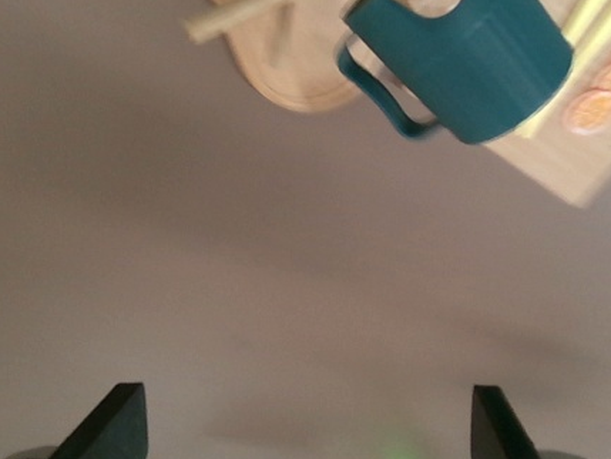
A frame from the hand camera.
What's the horizontal offset of the cup from the tool tip in this view?
a. 0.08 meters right b. 0.08 meters left

a

Report the cup's offset above or below the gripper's aim line in the gripper frame.
a. 0.12 meters down b. 0.12 meters up

b

How far does the arm still need to advance before the fingertips are even with the cup?
a. 0.24 meters b. 0.10 meters c. 0.16 meters d. 0.06 meters

b

